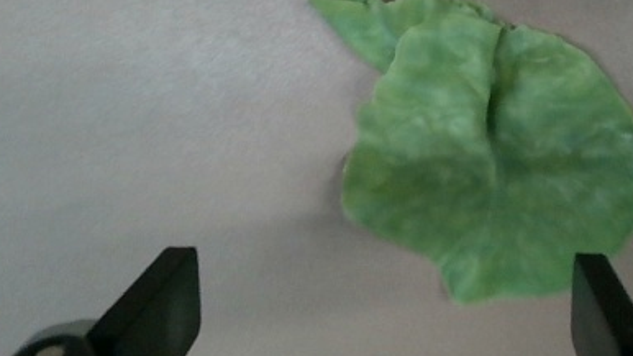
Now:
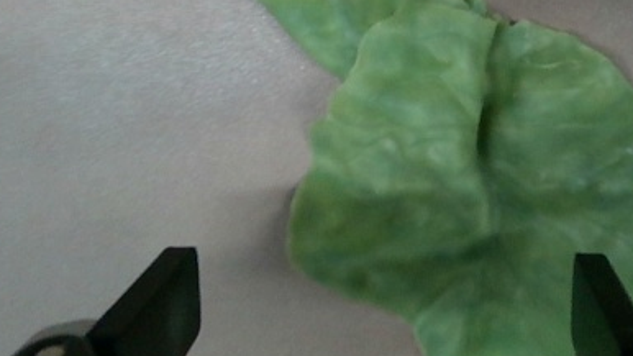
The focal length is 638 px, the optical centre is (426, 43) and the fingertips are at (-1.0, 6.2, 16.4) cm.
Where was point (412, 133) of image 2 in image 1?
[437, 111]
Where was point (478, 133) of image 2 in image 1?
[487, 111]
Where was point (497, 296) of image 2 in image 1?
[503, 238]
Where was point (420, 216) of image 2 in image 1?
[444, 175]
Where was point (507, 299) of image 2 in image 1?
[511, 240]
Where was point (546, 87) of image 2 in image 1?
[540, 76]
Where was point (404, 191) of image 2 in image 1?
[431, 156]
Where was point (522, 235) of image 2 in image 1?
[522, 189]
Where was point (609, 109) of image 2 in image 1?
[587, 92]
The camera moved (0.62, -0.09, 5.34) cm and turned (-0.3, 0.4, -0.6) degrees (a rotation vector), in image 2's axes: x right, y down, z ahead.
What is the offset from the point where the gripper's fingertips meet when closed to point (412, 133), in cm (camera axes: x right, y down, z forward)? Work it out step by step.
In image 1: (437, 111)
Lens distortion: small
With the camera's turn undone = (437, 111) rotated by (0.3, -0.4, 0.6) degrees = (432, 108)
Parallax in y = 108 - 133 = -25 px
Pixels from centre = 108 - 43 = 65 px
Depth = (focal length × move down - pixels from centre × move ahead) / parallax = (638 × (-0.09) - 65 × 5.34) / (-25) = (-57.42 - 347.1) / (-25) = -404.52 / (-25) = 16.2 cm
Right of the camera = (x - centre x) × depth / focal length = (412 - 426) × 16.2 / 638 = -0.4 cm
Down from the camera = (y - centre y) × depth / focal length = (133 - 43) × 16.2 / 638 = 2.3 cm
From the fingertips = (right, down, depth) - fingertips = (-0.4, 2.3, 16.2) - (-1.0, 6.2, 16.4) = (0.6, -3.9, -0.2) cm
Is that point where the fingertips would close? no
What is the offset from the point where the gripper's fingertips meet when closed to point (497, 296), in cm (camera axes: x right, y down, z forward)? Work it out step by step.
In image 1: (503, 238)
Lens distortion: small
With the camera's turn undone = (503, 238) rotated by (0.3, -0.4, 0.6) degrees = (496, 235)
Parallax in y = 235 - 296 = -61 px
Pixels from centre = 235 - 43 = 192 px
Depth = (focal length × move down - pixels from centre × move ahead) / parallax = (638 × (-0.09) - 192 × 5.34) / (-61) = (-57.42 - 1025.28) / (-61) = -1082.7 / (-61) = 17.7 cm
Right of the camera = (x - centre x) × depth / focal length = (497 - 426) × 17.7 / 638 = 2.0 cm
Down from the camera = (y - centre y) × depth / focal length = (296 - 43) × 17.7 / 638 = 7.0 cm
From the fingertips = (right, down, depth) - fingertips = (2.0, 7.0, 17.7) - (-1.0, 6.2, 16.4) = (3.0, 0.8, 1.3) cm
Is that point where the fingertips would close? maybe
